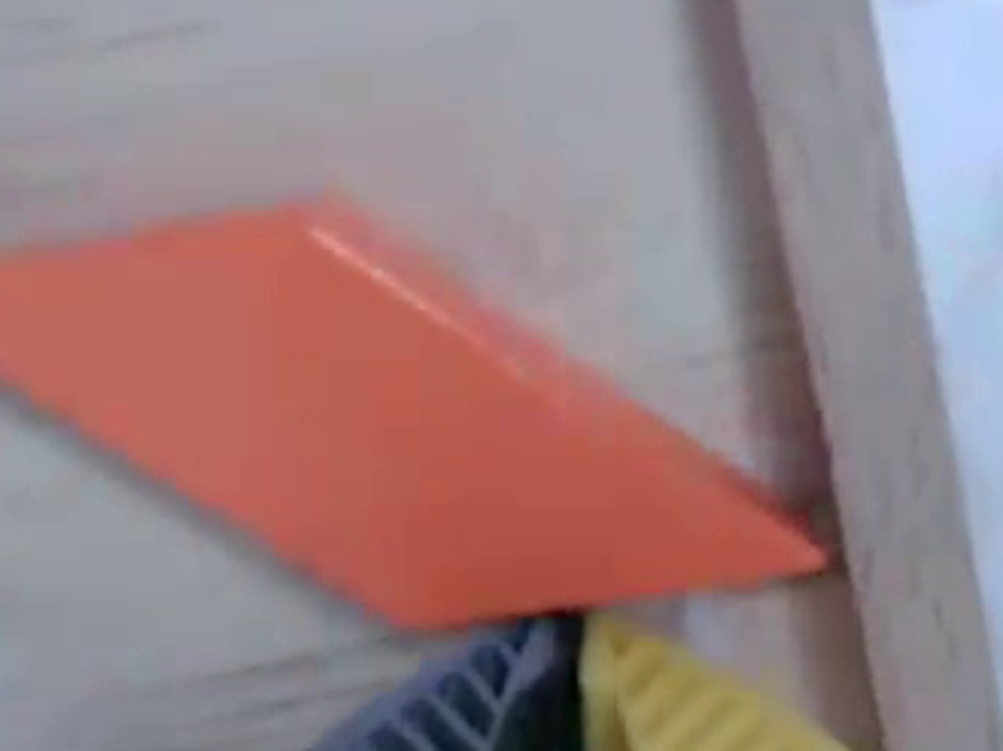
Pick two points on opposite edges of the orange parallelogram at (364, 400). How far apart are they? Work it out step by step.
Actual size ≈ 2.6 cm
Edges: (274, 549), (443, 271)
Apparent size = √((443 − 274)² + (549 − 271)²) = 325 px
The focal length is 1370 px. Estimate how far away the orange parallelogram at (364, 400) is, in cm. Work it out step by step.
Depth = focal length × actual size ÷ apparent size = 1370 × 2.6 ÷ 325 = 11.0 cm
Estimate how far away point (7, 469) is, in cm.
11.6
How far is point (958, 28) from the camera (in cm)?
10.6
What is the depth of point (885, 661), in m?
0.114
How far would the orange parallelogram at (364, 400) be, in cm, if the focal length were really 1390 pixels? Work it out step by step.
Depth = focal length × actual size ÷ apparent size = 1390 × 2.6 ÷ 325 = 11.1 cm
